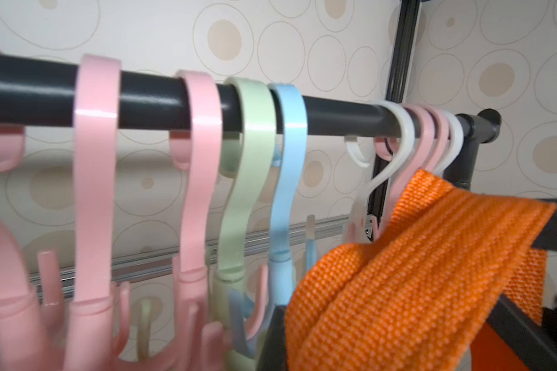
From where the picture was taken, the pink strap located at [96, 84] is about 7.8cm away.
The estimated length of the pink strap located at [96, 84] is 7.1cm.
